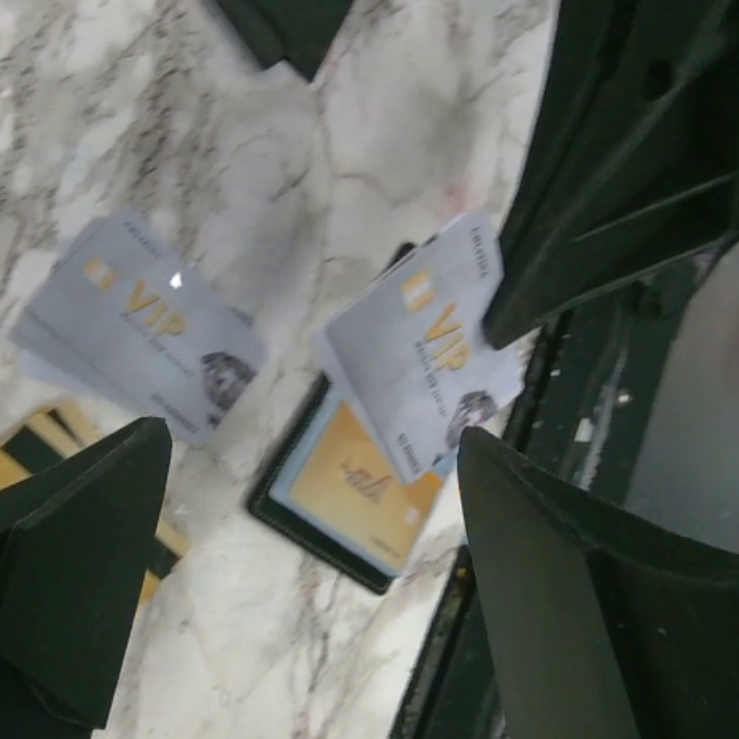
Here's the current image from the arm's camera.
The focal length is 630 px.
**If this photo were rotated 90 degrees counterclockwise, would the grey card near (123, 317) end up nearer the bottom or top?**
bottom

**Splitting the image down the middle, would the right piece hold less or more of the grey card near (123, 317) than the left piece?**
less

